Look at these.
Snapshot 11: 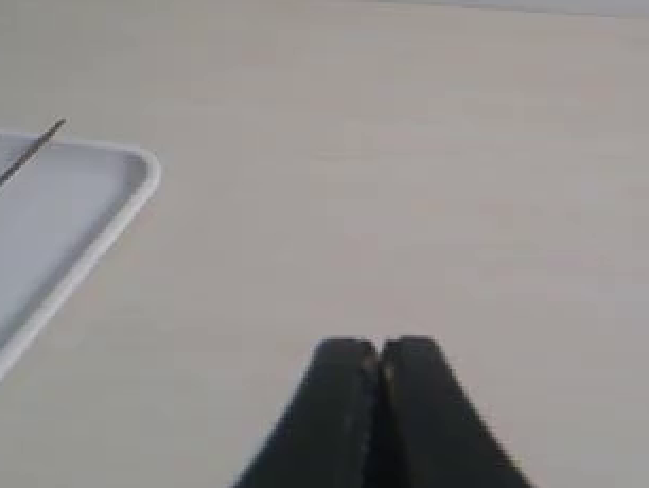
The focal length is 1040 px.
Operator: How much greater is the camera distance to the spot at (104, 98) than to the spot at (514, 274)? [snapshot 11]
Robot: 14.7 centimeters
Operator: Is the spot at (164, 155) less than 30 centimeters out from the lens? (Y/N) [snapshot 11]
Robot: N
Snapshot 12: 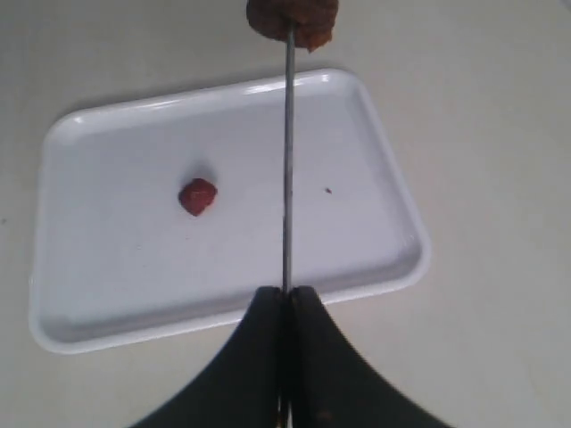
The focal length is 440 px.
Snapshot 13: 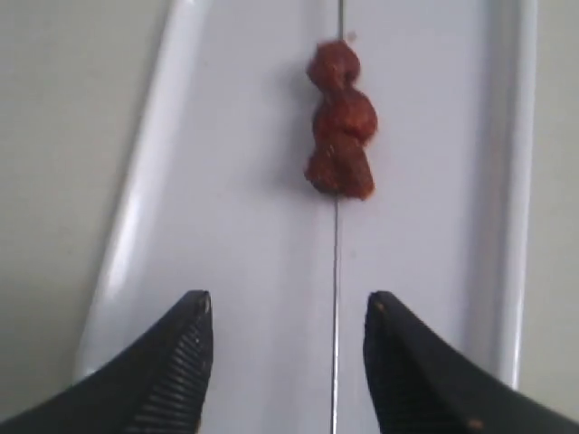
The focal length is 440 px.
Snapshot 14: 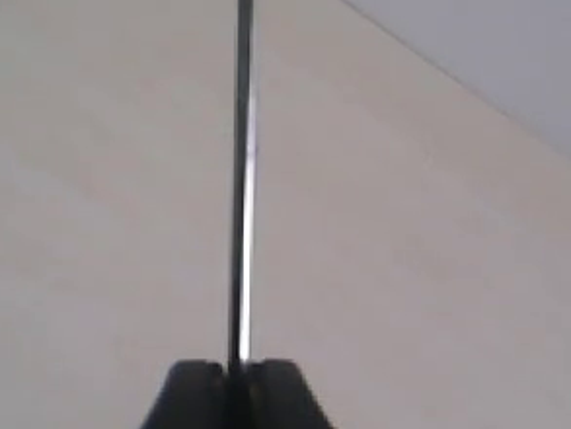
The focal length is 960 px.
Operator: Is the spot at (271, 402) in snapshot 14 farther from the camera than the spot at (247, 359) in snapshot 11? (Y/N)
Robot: N
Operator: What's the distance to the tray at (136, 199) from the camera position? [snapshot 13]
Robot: 24.3 centimeters
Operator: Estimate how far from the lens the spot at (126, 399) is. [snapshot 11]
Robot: 39.8 centimeters
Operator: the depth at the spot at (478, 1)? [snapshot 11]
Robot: 67.5 centimeters
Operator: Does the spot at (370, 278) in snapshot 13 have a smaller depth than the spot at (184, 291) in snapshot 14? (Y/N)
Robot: Y
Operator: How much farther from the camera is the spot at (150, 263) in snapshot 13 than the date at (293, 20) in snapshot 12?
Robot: 12.9 centimeters
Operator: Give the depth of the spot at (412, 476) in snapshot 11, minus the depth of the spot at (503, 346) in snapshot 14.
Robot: -34.5 centimeters
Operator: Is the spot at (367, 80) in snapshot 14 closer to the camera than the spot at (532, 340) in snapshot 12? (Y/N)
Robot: N
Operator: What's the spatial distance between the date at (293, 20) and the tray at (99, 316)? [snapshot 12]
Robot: 24.7 centimeters
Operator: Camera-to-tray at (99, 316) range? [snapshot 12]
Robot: 28.5 centimeters
